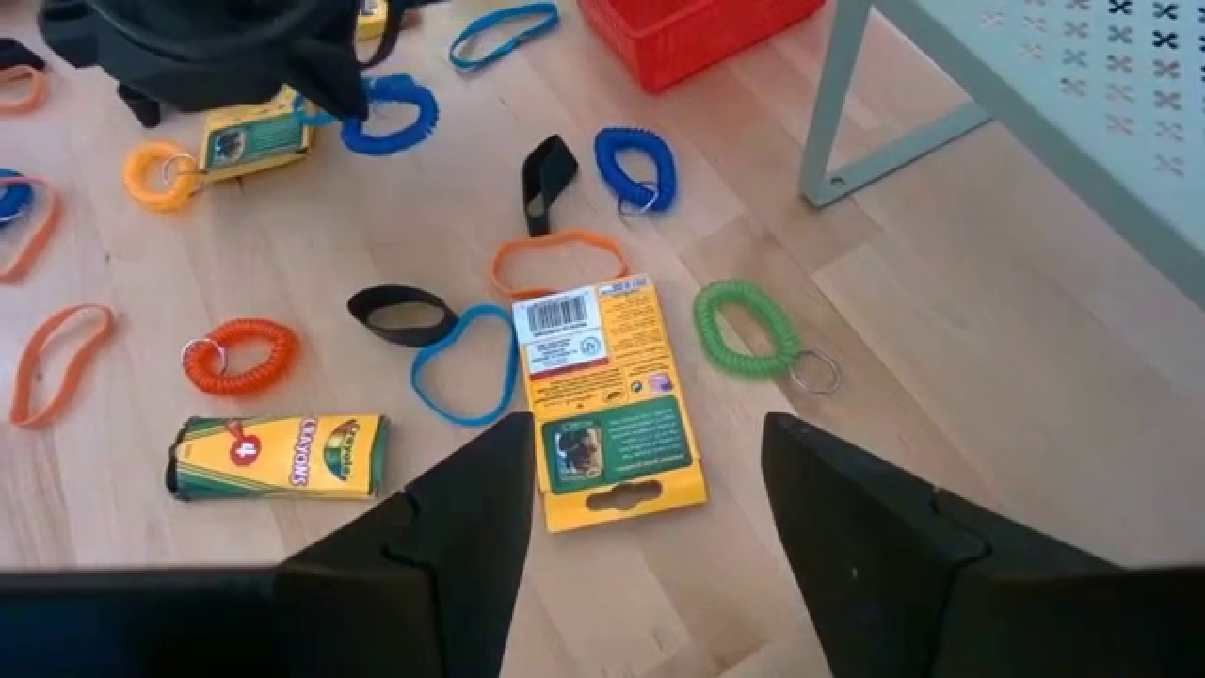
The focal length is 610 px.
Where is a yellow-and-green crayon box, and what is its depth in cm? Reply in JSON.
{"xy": [287, 454], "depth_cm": 28.1}
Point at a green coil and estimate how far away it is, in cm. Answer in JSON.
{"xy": [739, 292], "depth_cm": 30.1}
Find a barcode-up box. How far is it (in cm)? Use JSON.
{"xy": [616, 451], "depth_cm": 26.9}
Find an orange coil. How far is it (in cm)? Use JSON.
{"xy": [245, 330], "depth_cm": 32.5}
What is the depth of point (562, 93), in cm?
37.1
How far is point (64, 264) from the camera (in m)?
0.364
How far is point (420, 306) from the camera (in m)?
0.319
